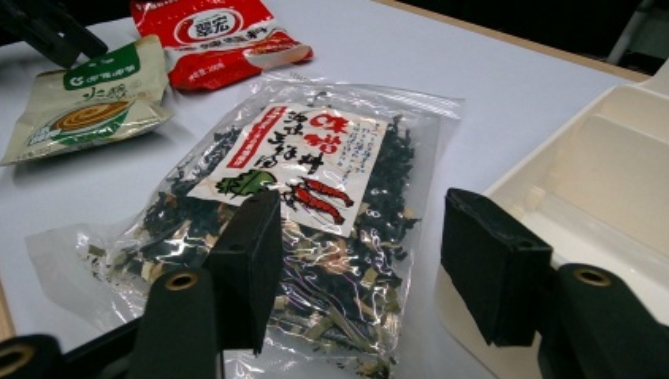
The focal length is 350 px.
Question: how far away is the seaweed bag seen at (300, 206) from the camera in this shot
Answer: I'd estimate 7.8 inches.

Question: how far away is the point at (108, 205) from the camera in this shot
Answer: I'd estimate 9.3 inches.

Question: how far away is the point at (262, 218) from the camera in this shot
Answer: I'd estimate 3.4 inches.

